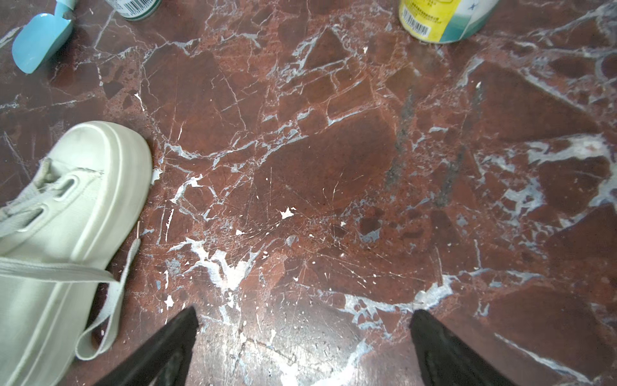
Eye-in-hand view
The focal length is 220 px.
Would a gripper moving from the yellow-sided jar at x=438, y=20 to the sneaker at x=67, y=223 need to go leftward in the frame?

Yes

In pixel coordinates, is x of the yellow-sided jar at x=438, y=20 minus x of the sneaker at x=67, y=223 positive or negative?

Positive

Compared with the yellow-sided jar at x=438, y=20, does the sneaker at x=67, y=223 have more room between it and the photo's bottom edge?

No

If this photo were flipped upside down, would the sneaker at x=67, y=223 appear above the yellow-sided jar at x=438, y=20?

Yes

